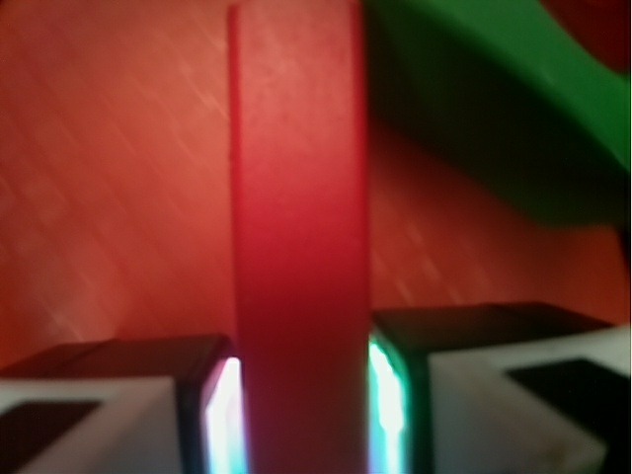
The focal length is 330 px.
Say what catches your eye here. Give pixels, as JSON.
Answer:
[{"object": "red bar", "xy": [299, 247]}]

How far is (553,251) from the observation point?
2.56 inches

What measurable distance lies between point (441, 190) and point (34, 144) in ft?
0.255

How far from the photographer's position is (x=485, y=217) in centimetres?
6.3

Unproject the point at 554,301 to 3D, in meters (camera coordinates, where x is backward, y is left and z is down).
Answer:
(-0.065, -0.054, 0.013)

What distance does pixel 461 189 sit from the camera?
6.3 centimetres

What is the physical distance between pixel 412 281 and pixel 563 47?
43 millimetres

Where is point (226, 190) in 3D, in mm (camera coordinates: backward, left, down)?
(-61, 14, -10)

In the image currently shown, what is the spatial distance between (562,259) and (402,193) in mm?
39

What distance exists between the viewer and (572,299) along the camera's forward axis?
2.60 inches

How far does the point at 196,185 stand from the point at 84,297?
1.16 inches

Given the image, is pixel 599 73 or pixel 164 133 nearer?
pixel 599 73

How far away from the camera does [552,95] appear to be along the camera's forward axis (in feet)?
0.115

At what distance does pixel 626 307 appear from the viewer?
0.223 feet

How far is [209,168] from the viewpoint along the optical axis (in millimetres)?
61

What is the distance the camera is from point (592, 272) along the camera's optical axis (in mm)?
67

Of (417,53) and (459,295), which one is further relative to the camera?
(459,295)
